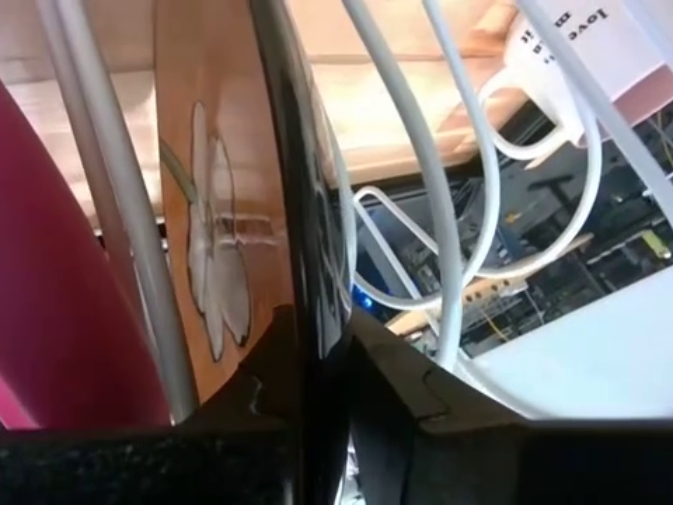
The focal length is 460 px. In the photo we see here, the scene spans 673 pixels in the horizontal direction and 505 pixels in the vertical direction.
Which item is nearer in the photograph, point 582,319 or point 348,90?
point 582,319

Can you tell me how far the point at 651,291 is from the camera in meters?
0.21

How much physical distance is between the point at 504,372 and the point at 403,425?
0.23m

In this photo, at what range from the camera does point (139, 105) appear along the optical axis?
21.7 cm

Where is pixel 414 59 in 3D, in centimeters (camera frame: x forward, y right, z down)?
(30.0, 4.9, -12.5)

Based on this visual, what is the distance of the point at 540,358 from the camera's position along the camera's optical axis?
25.5 centimetres

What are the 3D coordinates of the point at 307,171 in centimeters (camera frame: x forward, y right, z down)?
(8.0, -0.5, -1.4)

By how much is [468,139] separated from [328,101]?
215mm

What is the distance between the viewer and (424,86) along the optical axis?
0.33 meters

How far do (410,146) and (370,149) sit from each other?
47 mm

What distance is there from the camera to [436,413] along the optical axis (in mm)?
62

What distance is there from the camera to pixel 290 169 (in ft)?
0.26

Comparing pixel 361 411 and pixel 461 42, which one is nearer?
pixel 361 411

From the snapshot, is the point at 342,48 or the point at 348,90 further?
the point at 348,90

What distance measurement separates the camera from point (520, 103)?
17.00 inches

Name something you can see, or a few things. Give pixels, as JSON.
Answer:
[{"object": "orange-brown plate", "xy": [213, 240]}]

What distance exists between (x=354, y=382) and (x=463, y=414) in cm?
2.7

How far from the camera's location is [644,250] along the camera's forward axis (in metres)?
3.63
